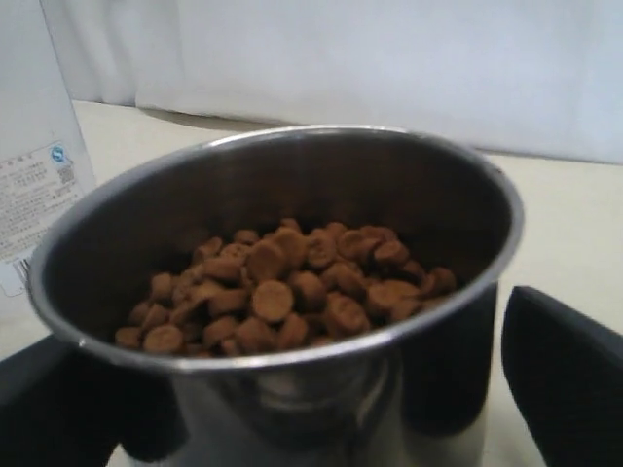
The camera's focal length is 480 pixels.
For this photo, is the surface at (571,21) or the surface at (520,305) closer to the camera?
surface at (520,305)
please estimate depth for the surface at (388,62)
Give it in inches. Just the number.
12.9
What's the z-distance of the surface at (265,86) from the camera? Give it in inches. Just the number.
15.4
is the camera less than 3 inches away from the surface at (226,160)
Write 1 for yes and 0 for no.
0
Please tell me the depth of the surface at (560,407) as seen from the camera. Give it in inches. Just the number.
3.8
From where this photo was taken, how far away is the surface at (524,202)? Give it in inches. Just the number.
10.0
